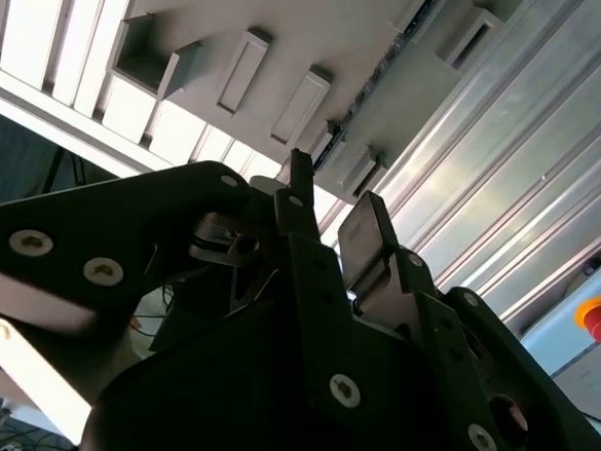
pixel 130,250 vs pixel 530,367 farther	pixel 530,367
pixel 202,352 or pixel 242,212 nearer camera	pixel 202,352
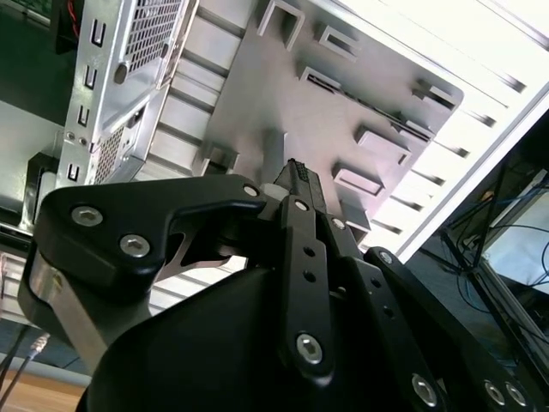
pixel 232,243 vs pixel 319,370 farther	pixel 232,243
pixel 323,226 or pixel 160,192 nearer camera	pixel 160,192
